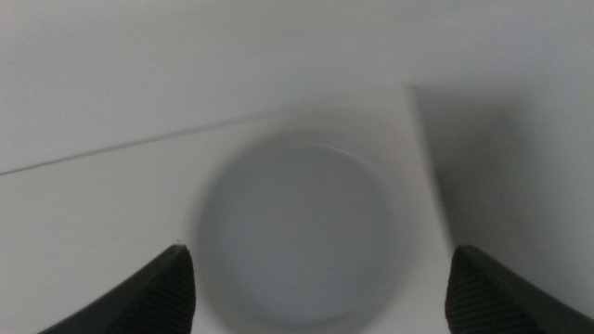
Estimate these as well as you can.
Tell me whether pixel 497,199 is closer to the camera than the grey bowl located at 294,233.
nope
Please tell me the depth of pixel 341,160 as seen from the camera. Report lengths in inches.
15.2 inches
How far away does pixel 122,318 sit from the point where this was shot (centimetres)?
7.9 centimetres
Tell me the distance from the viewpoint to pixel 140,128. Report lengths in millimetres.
389 millimetres
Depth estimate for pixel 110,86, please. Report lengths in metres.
0.312 metres
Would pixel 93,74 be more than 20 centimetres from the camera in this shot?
yep
